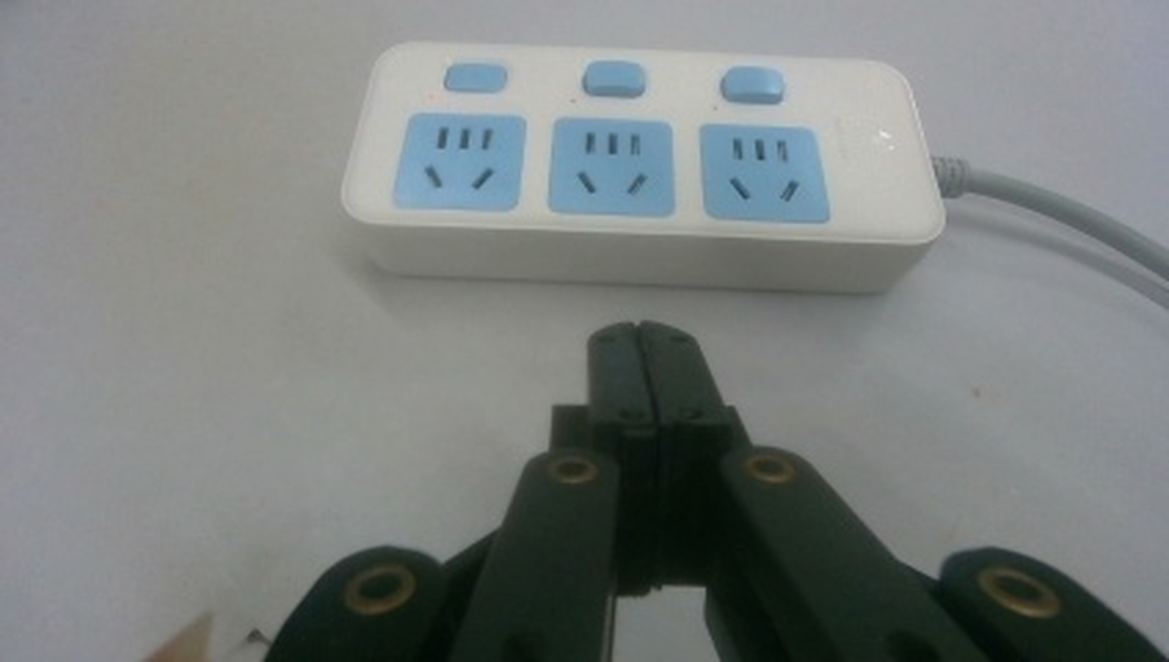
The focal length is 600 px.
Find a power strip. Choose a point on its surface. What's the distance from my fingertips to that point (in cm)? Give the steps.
Where the fingertips would meet: pixel (630, 365), depth ≈ 11.2 cm
Power strip: pixel (641, 166), depth ≈ 16.7 cm
Ahead = object depth - fingertip depth = 16.7 - 11.2 = 5.5 cm
Right of the fingertips ≈ 0.7 cm
Down from the fingertips ≈ -5.2 cm
Total distance = sqrt(ahead^2 + right^2 + down^2) = sqrt(5.5^2 + 0.7^2 + (-5.2)^2) = 7.6 cm
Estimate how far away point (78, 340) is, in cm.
17.3
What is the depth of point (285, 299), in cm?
18.0
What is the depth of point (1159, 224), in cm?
19.9
